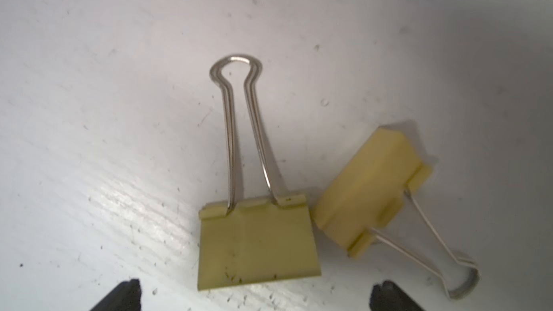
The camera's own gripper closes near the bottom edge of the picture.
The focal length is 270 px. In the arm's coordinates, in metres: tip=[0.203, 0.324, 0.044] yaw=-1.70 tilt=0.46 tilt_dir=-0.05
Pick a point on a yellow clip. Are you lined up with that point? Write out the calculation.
Yellow clip: pixel (257, 236)
Spot straight below the gripper: (256, 276)
Error right in the picture ~ -0.001 m
Error up in the picture ~ 0.013 m
Picture right, in the arm's axes = (cos(yaw), sin(yaw)) = (cos(-1.70), sin(-1.70)) = (-0.129, -0.992)
Picture up, in the arm's axes = (-sin(yaw), cos(yaw)) = (0.992, -0.129)
Move = error right * picture right + error up * picture up = -0.001 * (-0.129, -0.992) + 0.013 * (0.992, -0.129) = (0.013, -0.001) m
Target = tip + move = (0.203, 0.324) + (0.013, -0.001) = (0.216, 0.323) m
Distance to move = sqrt(0.013**2 + (-0.001)**2) = 0.013 m
Lined up (within 0.02 m)? 0.013 < 0.02, so yes
